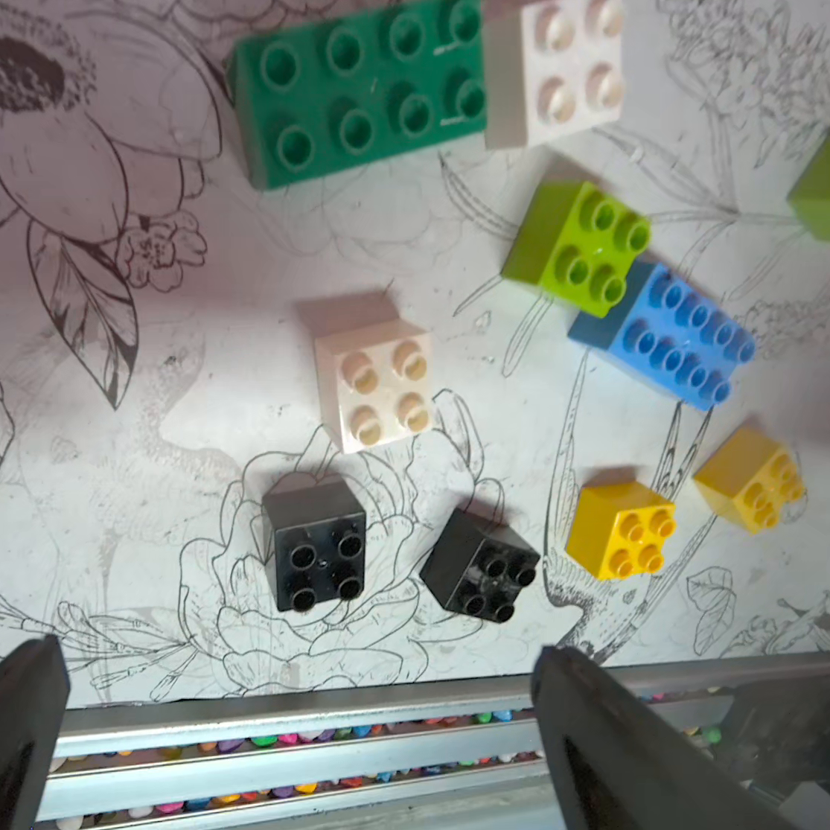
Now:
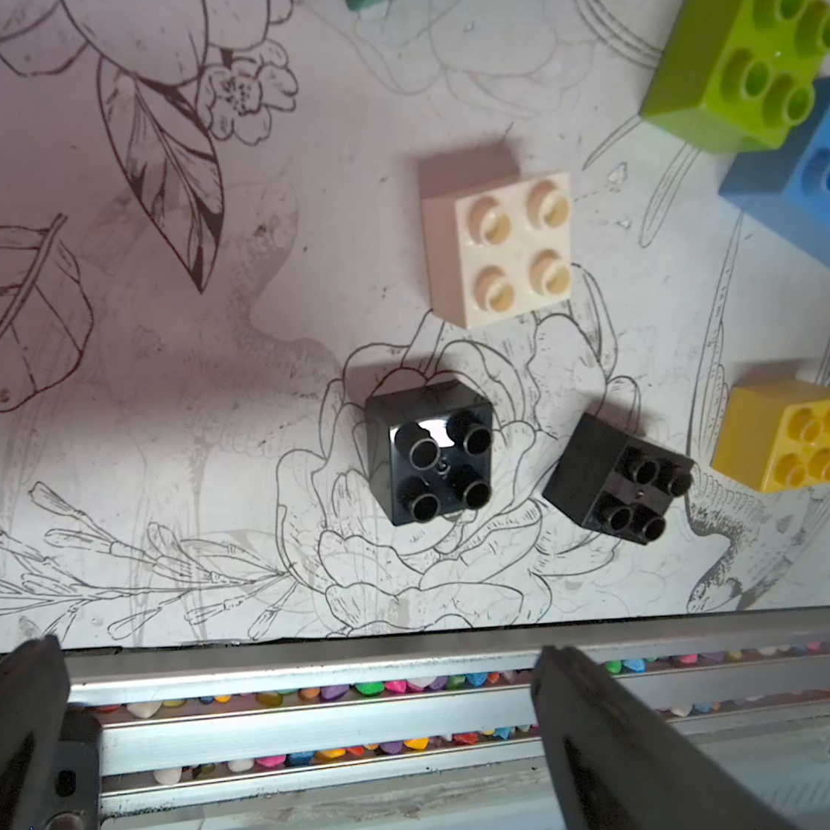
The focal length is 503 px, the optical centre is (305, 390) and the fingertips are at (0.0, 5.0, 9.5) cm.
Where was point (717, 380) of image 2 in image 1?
[569, 481]
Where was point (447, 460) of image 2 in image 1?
[326, 559]
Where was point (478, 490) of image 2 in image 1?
[349, 585]
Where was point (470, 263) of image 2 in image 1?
[346, 403]
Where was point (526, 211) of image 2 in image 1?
[392, 365]
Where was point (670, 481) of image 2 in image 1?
[518, 574]
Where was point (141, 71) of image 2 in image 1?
[67, 231]
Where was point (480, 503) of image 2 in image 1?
[352, 593]
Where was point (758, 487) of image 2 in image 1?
[597, 575]
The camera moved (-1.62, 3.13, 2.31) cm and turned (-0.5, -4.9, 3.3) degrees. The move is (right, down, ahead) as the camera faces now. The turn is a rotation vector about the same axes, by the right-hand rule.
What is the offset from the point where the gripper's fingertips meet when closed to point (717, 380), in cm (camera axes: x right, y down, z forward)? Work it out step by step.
Match in image 1: (569, 481)
Lens distortion: small
Without the rotation = (569, 481) rotated by (0.5, 4.9, -3.3) degrees = (631, 464)
Shift in x = 631 - 717 = -86 px
Pixels from centre = 631 - 305 = 326 px
Depth = (focal length × move right - pixels from centre × move ahead) / shift = (503 × (-1.62) - 326 × 2.31) / (-86) = (-814.86 - 753.06) / (-86) = -1567.92 / (-86) = 18.2 cm
Right of the camera = (x - centre x) × depth / focal length = (717 - 305) × 18.2 / 503 = 14.9 cm
Down from the camera = (y - centre y) × depth / focal length = (380 - 390) × 18.2 / 503 = -0.4 cm
Offset = (right, down, depth) - fingertips = (14.9, -0.4, 18.2) - (0.0, 5.0, 9.5) = (14.9, -5.4, 8.7) cm
Would closing now pinch that exact spot? no
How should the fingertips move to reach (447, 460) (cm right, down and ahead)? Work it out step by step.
Match in image 1: (326, 559)
Lens distortion: small, but non-square pixels can throw off triangulation
Depth by eye ≈ 14.4 cm
Right of the camera = (x - centre x) × depth / focal length = (447 - 305) × 14.4 / 503 = 4.1 cm
Down from the camera = (y - centre y) × depth / focal length = (460 - 390) × 14.4 / 503 = 2.0 cm
Offset = (right, down, depth) - fingertips = (4.1, 2.0, 14.4) - (0.0, 5.0, 9.5) = (4.1, -3.0, 4.9) cm
Would closing now pinch that exact spot? no
